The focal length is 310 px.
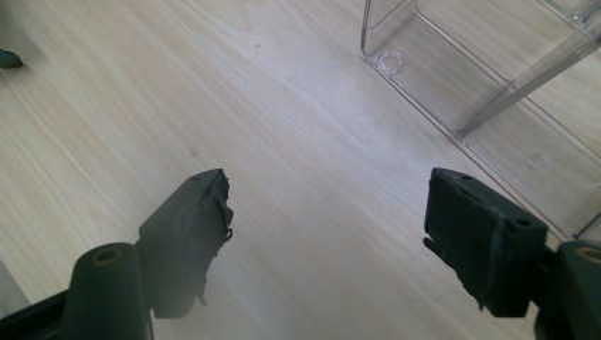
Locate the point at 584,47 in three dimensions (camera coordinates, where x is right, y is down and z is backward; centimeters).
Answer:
(16.8, -7.2, -18.1)

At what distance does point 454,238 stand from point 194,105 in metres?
0.18

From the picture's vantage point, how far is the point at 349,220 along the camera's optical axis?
0.19 meters

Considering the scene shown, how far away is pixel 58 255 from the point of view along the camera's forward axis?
211 mm

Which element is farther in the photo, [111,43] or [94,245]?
[111,43]

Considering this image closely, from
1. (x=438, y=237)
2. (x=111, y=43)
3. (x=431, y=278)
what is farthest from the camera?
(x=111, y=43)

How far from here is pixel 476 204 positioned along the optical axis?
7.5 cm

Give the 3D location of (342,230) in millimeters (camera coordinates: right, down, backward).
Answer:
(26, 37, -187)

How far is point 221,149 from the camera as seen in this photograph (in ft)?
0.67

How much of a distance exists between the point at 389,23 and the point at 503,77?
0.08 meters

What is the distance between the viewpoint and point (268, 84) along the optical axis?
20.7 cm

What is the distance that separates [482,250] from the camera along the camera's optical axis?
74mm

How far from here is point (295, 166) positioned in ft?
0.64

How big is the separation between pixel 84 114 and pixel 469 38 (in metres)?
0.27

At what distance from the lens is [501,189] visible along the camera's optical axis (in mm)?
177

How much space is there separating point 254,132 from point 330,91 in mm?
57

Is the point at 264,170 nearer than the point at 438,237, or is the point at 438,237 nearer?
the point at 438,237

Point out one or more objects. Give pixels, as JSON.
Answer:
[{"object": "clear box", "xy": [489, 85]}]
